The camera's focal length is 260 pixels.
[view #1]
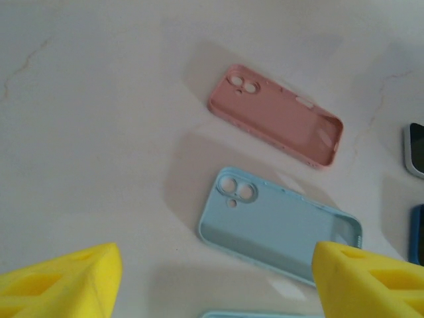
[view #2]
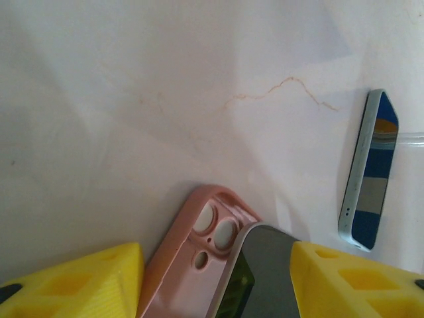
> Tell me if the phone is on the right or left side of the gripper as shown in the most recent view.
Right
